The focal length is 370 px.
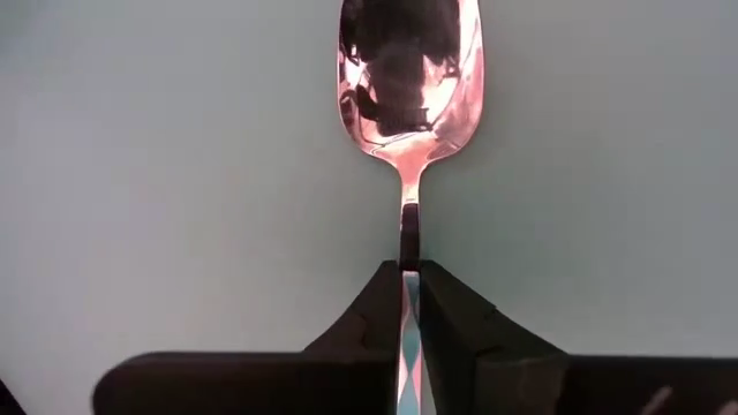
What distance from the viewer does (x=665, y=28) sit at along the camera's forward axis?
0.314ft

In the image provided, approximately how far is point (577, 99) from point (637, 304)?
6.1 centimetres

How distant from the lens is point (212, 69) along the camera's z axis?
12.0 centimetres

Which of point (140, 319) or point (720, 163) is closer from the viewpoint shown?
point (720, 163)

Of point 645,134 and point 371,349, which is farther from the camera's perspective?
point 645,134

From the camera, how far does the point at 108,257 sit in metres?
0.137

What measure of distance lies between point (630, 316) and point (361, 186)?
0.288 feet

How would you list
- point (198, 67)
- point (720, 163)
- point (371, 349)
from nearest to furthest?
1. point (371, 349)
2. point (720, 163)
3. point (198, 67)

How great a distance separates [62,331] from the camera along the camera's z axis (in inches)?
5.73

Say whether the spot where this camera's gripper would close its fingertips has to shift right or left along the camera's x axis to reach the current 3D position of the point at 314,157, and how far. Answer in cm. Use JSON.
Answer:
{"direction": "left", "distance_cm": 2.8}

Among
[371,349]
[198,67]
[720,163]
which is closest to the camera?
[371,349]

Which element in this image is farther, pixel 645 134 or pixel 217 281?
pixel 217 281

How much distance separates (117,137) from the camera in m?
0.129

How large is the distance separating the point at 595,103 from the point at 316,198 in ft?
0.279

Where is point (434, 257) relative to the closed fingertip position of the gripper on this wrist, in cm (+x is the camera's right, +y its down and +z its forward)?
(0.9, -0.5, 0.6)

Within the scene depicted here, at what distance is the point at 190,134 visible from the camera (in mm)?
124

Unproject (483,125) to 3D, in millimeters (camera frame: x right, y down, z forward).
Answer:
(32, -25, 108)

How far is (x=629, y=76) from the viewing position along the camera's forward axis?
99 millimetres

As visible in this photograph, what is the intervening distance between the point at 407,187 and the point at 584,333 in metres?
0.069

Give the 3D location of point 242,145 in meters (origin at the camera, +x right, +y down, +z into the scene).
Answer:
(-0.042, -0.021, 0.121)

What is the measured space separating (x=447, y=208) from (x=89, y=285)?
136 mm

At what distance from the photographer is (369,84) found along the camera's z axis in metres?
0.105

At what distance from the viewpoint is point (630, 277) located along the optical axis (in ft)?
0.348

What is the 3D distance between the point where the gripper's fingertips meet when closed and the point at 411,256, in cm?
0.6

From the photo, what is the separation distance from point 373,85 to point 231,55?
0.049 metres

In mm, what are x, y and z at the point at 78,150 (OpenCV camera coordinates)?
(-106, -22, 133)

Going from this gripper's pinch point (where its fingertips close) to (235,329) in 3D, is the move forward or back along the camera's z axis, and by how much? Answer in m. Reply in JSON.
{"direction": "forward", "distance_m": 0.022}
